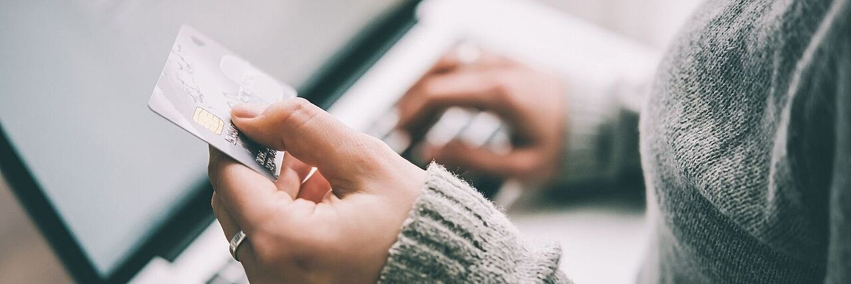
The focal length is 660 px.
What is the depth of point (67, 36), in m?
0.368
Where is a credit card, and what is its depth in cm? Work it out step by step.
Location: (215, 95)
Edges: (172, 48), (279, 171)
Size in pixels = √((279 - 172)² + (171 - 48)²) = 163 px
Physical size ≈ 9.6 cm
Distance = focal length × physical size / size in pixels = 660 × 9.6 / 163 = 38.9 cm
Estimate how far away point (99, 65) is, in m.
0.389
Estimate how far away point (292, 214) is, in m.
0.348
